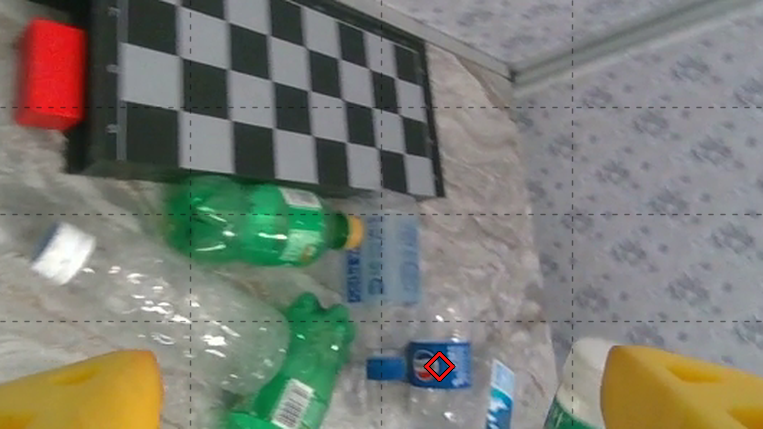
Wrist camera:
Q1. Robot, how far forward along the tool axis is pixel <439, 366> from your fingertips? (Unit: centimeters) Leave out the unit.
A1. 31.5

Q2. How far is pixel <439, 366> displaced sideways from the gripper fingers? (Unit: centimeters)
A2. right: 5.7

